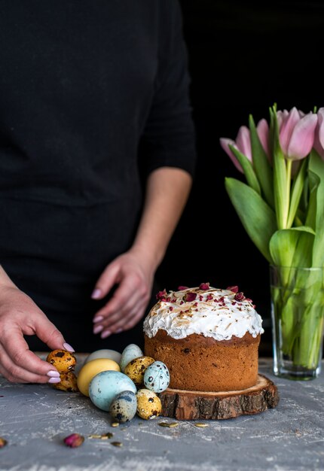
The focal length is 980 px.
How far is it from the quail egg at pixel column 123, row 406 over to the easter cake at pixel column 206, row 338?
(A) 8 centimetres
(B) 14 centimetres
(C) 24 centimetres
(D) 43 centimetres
(B)
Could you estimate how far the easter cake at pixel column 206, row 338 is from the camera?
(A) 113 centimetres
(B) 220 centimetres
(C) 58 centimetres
(A)
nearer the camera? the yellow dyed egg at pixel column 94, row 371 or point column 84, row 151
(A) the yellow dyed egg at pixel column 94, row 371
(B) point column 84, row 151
(A)
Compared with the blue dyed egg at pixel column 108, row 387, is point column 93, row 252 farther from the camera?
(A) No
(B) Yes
(B)
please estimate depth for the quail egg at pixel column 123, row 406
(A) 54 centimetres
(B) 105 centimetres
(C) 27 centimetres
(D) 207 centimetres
(B)
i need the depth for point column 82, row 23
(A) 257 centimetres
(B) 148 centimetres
(B)
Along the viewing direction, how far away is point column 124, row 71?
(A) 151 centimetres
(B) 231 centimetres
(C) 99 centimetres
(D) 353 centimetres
(A)
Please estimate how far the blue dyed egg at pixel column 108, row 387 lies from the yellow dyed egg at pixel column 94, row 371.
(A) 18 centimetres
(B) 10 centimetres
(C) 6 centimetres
(C)
